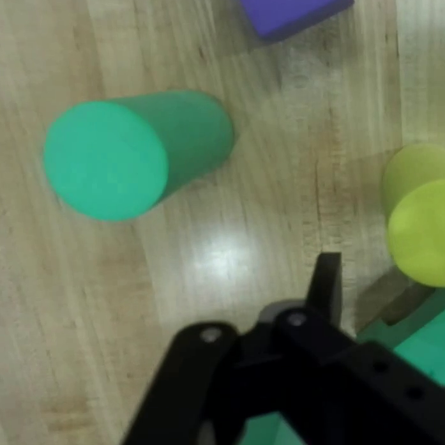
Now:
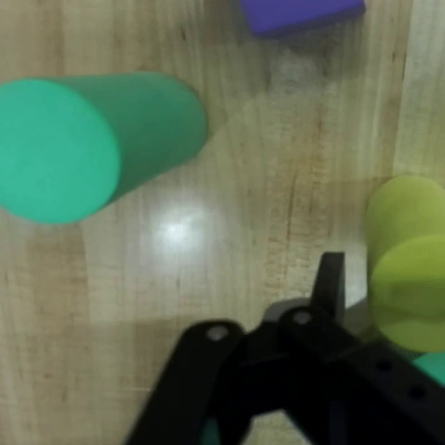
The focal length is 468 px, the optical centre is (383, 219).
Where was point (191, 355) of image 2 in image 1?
on the gripper
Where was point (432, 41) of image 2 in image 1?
[419, 17]
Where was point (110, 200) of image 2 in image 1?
[161, 197]
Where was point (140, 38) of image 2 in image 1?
[164, 62]
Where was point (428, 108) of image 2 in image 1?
[425, 79]
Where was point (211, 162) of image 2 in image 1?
[241, 161]
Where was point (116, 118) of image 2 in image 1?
[159, 123]
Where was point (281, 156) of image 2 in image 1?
[301, 145]
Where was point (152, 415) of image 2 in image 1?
on the gripper
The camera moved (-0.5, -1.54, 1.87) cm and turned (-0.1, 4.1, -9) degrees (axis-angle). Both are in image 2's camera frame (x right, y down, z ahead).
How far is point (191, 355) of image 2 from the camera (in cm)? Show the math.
In image 1: it moves with the camera, so can't triangulate
Depth by eye ≈ 9.8 cm
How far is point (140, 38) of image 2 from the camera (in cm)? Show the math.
In image 1: (164, 62)
Lens distortion: small
Without the rotation = (164, 62) rotated by (0.1, -4.1, 9) degrees = (150, 19)
Parallax in y = 19 - 38 = -19 px
Pixels from centre = 19 - 219 = -200 px
Depth = (focal length * move down - pixels from centre * move ahead) / parallax = (468 * (-1.54) - (-200) * 1.87) / (-19) = (-720.72 - (-374)) / (-19) = -346.72 / (-19) = 18.2 cm
